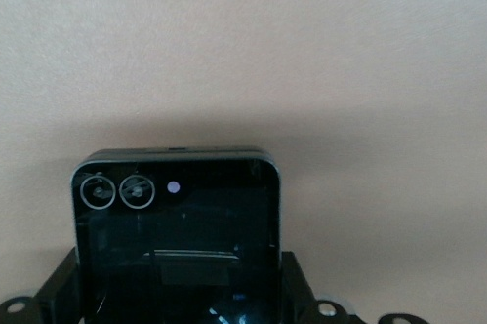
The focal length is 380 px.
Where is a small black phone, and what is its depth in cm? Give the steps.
Location: (179, 223)
Edges: (77, 249), (279, 249)
Size in the image = 279 - 77 = 202 px
True size ≈ 7.0 cm
Distance from the camera = focal length * true size / size in the image = 380 * 7.0 / 202 = 13.2 cm
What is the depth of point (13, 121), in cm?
16.4
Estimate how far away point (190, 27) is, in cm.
17.0
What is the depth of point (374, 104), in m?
0.18
